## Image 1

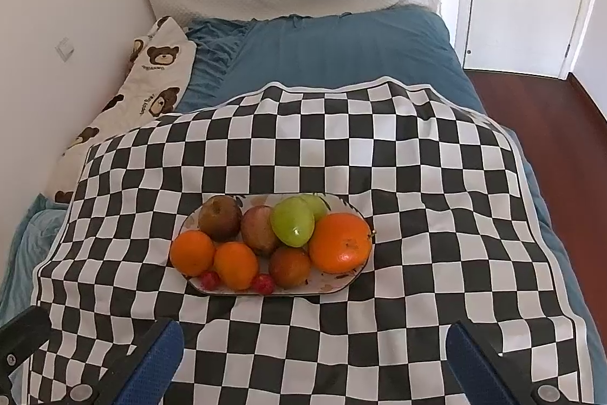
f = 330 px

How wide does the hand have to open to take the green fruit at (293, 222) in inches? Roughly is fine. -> About 2 in
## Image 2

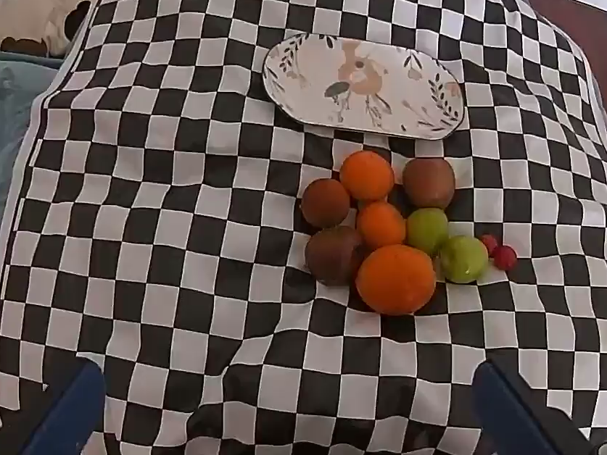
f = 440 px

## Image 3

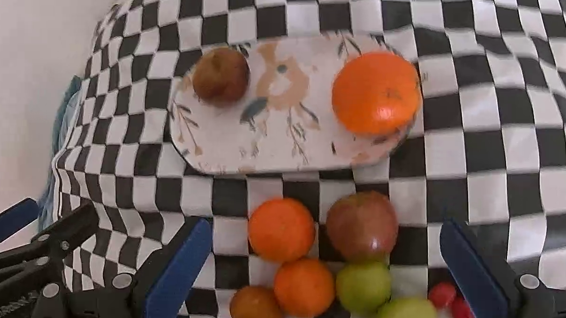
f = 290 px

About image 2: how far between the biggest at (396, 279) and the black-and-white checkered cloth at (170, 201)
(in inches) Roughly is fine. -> About 10 in
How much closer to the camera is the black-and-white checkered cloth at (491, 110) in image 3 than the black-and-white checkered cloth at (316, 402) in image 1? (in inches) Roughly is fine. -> 4 in
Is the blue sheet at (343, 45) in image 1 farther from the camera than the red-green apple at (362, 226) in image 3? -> Yes
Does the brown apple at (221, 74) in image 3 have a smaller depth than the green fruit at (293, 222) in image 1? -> Yes
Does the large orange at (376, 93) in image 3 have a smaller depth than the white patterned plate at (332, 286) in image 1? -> Yes
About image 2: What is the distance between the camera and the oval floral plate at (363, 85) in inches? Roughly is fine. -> About 23 in
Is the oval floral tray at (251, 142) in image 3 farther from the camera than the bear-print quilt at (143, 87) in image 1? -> No
